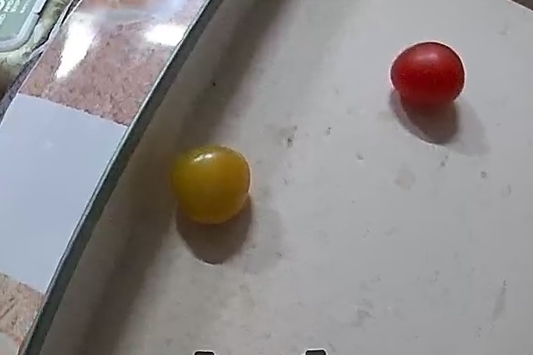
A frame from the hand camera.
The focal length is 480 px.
Which side of the frame, left or right, would you cut away to lose the yellow tomato @ x=211, y=183 while keeping the red tomato @ x=427, y=74?
a) left
b) right
Answer: a)
If you rotated the image a half turn, which side of the yellow tomato @ x=211, y=183 would the red tomato @ x=427, y=74 be on, right or left?
a) left
b) right
Answer: a)
